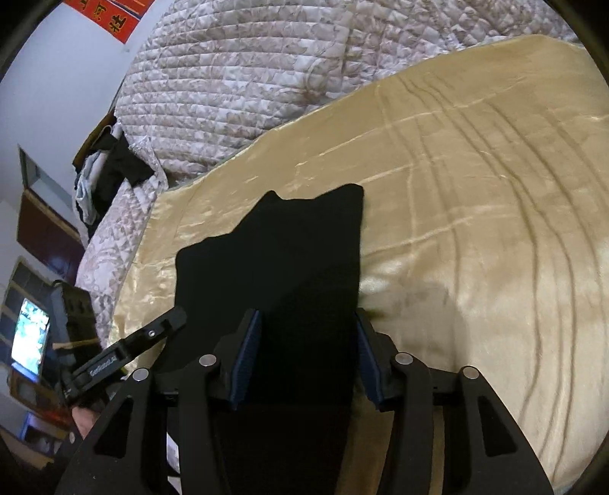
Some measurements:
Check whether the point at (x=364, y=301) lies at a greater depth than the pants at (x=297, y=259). no
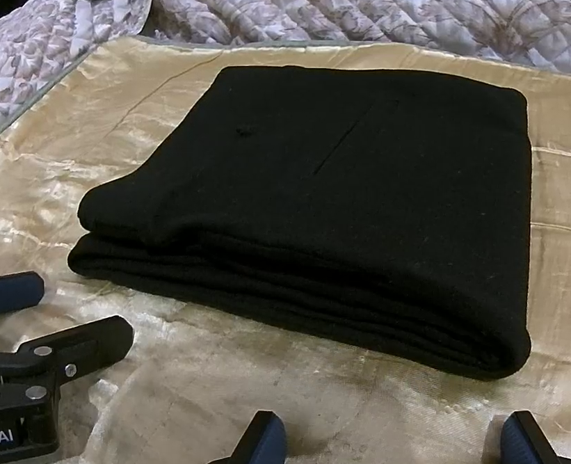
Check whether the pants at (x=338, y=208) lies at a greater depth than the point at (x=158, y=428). yes
